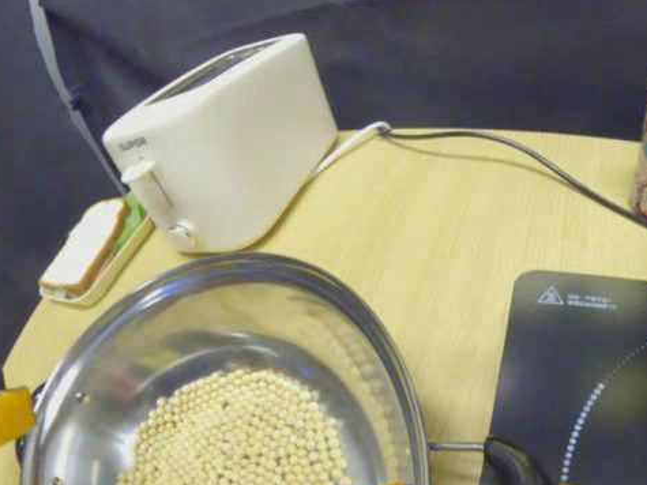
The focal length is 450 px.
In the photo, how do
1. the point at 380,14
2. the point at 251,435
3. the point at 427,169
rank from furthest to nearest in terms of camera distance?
the point at 380,14, the point at 427,169, the point at 251,435

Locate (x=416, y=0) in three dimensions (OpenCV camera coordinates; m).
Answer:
(0.082, -0.365, 0.493)

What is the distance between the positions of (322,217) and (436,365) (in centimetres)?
22.3

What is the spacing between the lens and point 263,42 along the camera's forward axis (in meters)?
0.470

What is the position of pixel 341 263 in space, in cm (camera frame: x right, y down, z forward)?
(1.5, 2.0, 37.5)

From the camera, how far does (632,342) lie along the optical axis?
178 millimetres

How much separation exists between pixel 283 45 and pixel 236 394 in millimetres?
369

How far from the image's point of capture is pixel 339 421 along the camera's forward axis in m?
0.206

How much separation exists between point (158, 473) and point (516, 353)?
0.736ft

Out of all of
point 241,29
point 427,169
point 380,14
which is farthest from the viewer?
point 241,29

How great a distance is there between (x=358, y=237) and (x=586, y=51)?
39.1 centimetres

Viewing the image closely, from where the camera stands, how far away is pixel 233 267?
9.66 inches

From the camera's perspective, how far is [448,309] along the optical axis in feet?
0.978

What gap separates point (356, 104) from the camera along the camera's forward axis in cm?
64.8

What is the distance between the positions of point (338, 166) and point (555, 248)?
0.282m

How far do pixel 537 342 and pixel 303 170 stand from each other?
0.336 meters

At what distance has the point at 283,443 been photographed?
213 millimetres

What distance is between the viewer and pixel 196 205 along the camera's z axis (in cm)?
37.5

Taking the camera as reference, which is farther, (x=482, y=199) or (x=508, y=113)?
(x=508, y=113)

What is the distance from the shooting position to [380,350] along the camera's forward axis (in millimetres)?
173

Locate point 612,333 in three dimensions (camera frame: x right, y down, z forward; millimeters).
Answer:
(147, 50, 187)

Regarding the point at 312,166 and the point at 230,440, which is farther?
the point at 312,166

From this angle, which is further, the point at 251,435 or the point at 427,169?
the point at 427,169
